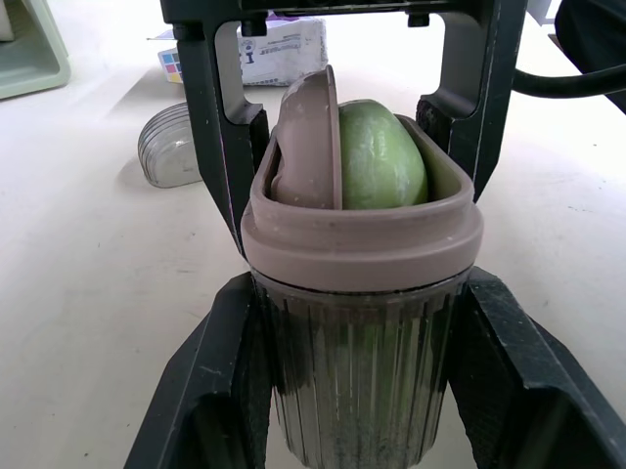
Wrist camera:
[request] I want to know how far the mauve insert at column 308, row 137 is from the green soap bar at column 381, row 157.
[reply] about 13 mm
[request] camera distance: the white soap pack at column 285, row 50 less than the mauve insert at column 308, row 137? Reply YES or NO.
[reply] NO
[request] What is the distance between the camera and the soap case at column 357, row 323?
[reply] about 62 mm
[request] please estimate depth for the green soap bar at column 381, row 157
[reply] about 66 mm
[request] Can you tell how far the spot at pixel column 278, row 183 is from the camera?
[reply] about 70 mm
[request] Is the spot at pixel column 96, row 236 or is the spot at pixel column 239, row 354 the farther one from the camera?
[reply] the spot at pixel column 96, row 236
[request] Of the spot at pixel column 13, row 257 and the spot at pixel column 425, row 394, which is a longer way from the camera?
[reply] the spot at pixel column 13, row 257
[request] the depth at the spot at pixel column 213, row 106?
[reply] about 86 mm
